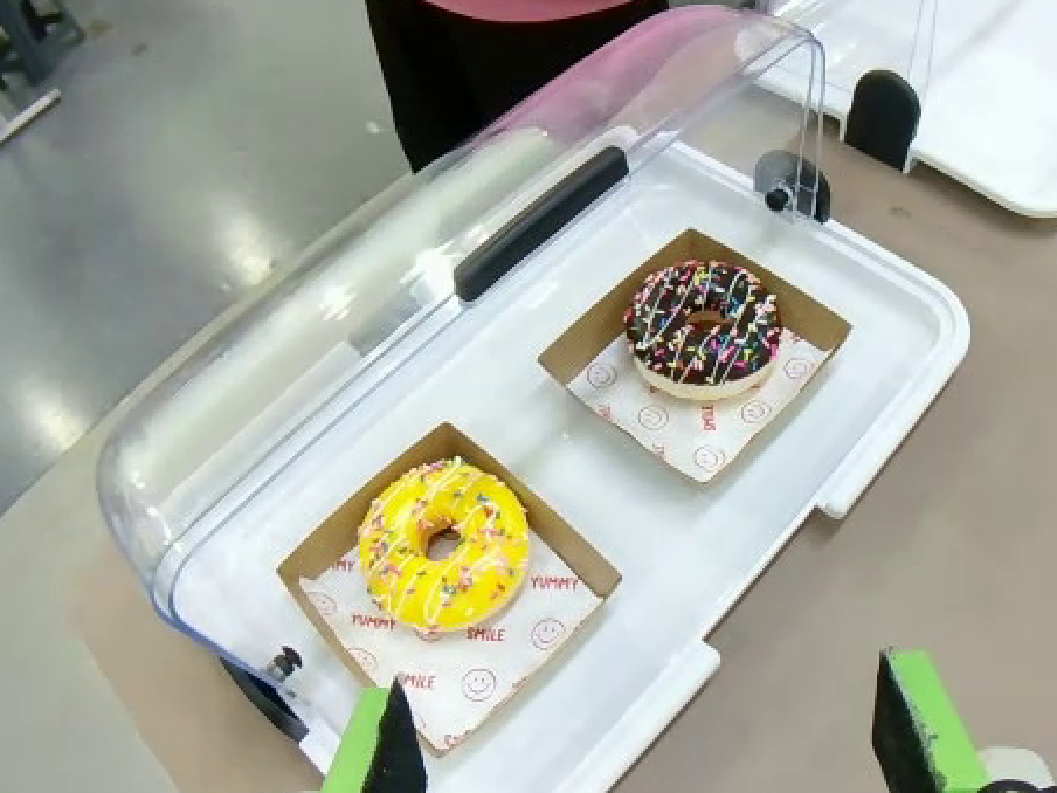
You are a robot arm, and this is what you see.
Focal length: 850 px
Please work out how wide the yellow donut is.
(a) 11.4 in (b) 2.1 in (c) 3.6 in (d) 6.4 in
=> (c) 3.6 in
